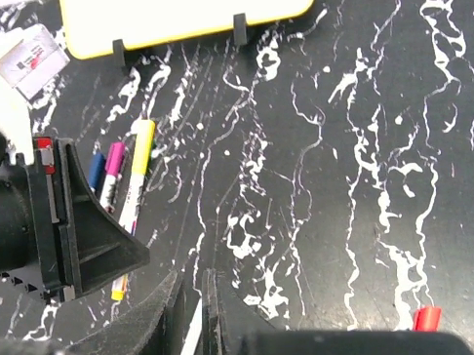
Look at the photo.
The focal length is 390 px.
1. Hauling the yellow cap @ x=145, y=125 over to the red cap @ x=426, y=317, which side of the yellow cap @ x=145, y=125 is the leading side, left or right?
right
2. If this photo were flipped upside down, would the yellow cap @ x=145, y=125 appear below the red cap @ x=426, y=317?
yes
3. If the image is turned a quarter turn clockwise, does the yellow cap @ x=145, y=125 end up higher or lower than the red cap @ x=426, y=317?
higher
